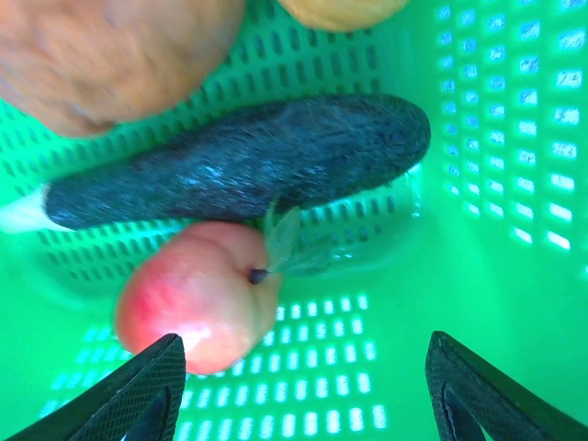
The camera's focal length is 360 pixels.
Q1. What's the range from the camera to the surface at x=131, y=398?
A1. 0.068 metres.

Q2. Need depth of the surface at x=141, y=397 from the camera.
A2. 0.071 metres.

Q3. The surface at x=463, y=373: less than 0.13 metres from camera?
A3. Yes.

Q4. What's the camera depth reading for the surface at x=442, y=341?
A4. 0.085 metres.

Q5. The surface at x=442, y=341 to the surface at x=141, y=397, how far?
A5. 0.067 metres.

Q6. Work out how far the surface at x=445, y=350 is from the camera's viewpoint.
A6. 0.082 metres.

Q7. Checking: how far is the surface at x=136, y=379 from my camera right now?
A7. 0.069 metres.

